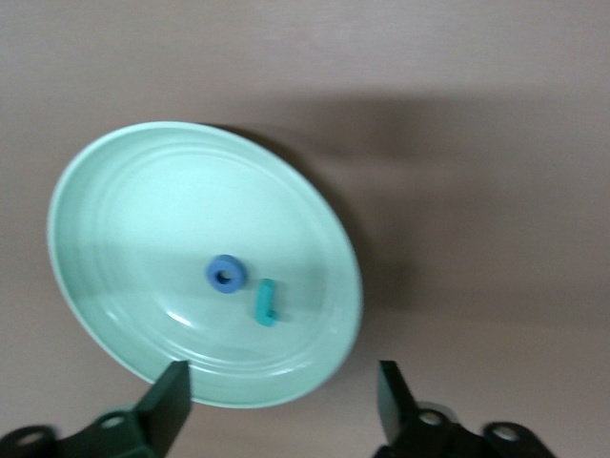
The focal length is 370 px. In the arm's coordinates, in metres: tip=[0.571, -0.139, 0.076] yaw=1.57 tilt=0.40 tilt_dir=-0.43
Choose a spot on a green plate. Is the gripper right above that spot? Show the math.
Green plate: pixel (159, 197)
Where the gripper would land: (311, 284)
Gap right in the image ≈ -0.094 m
Gap up in the image ≈ 0.050 m
Image right, in the arm's axes = (cos(yaw), sin(yaw)) = (cos(1.57), sin(1.57)) = (0.001, 1.000)
Image up, in the arm's axes = (-sin(yaw), cos(yaw)) = (-1.000, 0.001)
Move = gap right × image right + gap up × image up = -0.094 × (0.001, 1.000) + 0.050 × (-1.000, 0.001) = (-0.050, -0.094) m
Goal = tip + move = (0.571, -0.139) + (-0.050, -0.094) = (0.521, -0.233) m
Distance to move = √((-0.050)² + (-0.094)²) = 0.106 m
Lined up (within 0.02 m)? 0.106 ≥ 0.02, so no
